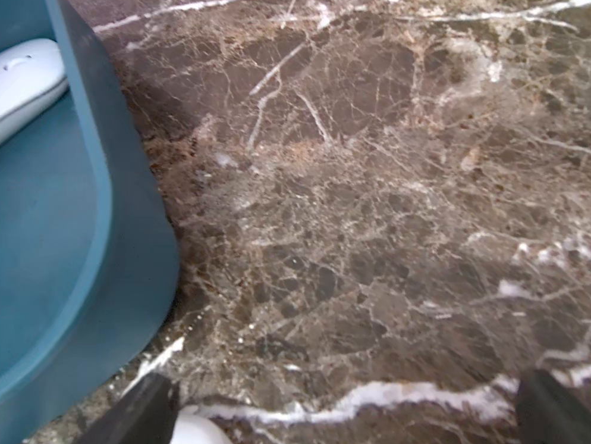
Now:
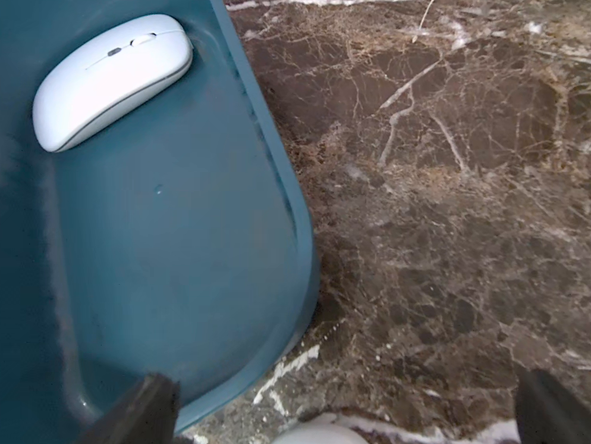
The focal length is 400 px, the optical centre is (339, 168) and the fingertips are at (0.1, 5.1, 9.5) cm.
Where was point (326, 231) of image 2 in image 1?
[195, 221]
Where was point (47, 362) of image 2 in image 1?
out of view
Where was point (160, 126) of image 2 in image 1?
[41, 144]
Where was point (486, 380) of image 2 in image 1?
[345, 345]
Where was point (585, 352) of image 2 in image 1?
[442, 300]
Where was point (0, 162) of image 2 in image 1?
out of view
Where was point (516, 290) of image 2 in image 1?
[375, 249]
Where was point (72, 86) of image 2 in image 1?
out of view
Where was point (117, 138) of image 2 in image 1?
out of view
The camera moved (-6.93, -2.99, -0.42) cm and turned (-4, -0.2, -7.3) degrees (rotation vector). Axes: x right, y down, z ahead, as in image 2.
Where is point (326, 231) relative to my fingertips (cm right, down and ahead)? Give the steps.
In image 1: (195, 221)
Lens distortion: small
With the camera's turn undone = (195, 221) rotated by (4, 0.2, 7.3) degrees = (194, 174)
Shift in x = 194 - 326 = -132 px
Pixels from centre = 194 - 339 = -145 px
Depth = (focal length · move right - pixels from centre · move ahead) / shift = (400 · (-6.93) - (-145) · (-0.42)) / (-132) = (-2772 - 60.9) / (-132) = -2832.9 / (-132) = 21.5 cm
Right of the camera ≈ -0.7 cm
Down from the camera ≈ 3.1 cm
Offset = (right, down, depth) - fingertips = (-0.7, 3.1, 21.5) - (0.1, 5.1, 9.5) = (-0.8, -2.0, 12.0) cm
Between the fingers? no
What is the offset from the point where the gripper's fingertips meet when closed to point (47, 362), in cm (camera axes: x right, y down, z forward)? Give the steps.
In image 1: out of view, so can't triangulate
Depth ≈ 20.3 cm
Right of the camera ≈ -14.8 cm
Down from the camera ≈ 9.2 cm
Offset = (right, down, depth) - fingertips = (-14.8, 9.2, 20.3) - (0.1, 5.1, 9.5) = (-14.9, 4.1, 10.8) cm
Between the fingers? no
